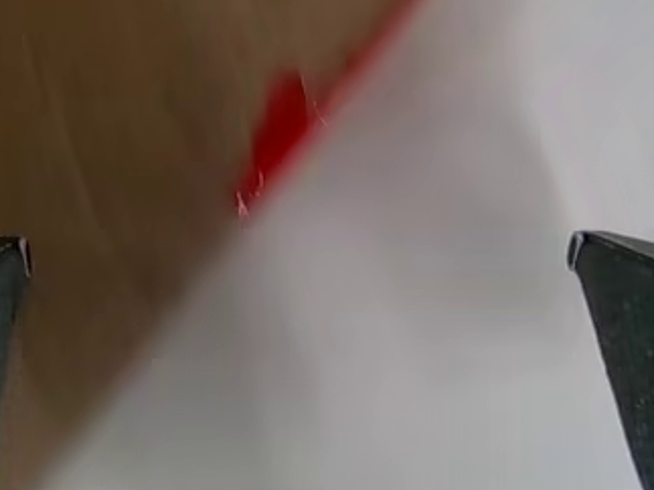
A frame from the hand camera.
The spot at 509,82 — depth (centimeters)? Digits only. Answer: 12.3
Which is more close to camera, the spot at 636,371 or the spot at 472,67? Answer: spot at 636,371
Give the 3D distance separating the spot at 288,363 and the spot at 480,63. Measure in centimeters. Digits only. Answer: 5.4
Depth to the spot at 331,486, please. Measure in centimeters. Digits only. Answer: 11.6
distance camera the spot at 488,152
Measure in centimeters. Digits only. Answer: 12.2
